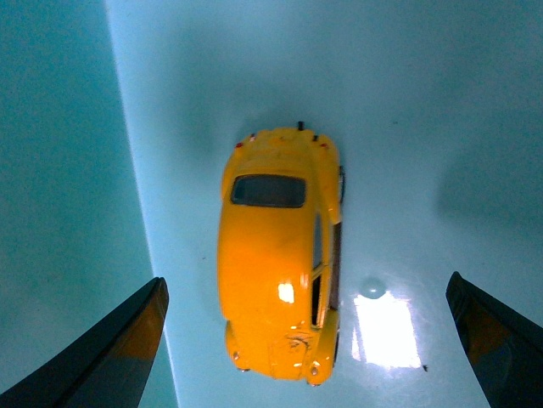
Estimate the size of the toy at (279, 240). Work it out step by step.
True span ≈ 9.3 cm
Endpoints: (274, 377), (284, 128)
Span in the image = √((284 − 274)² + (377 − 128)²) = 249 px
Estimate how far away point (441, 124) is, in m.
0.122
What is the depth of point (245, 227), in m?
0.106
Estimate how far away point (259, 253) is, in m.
0.105
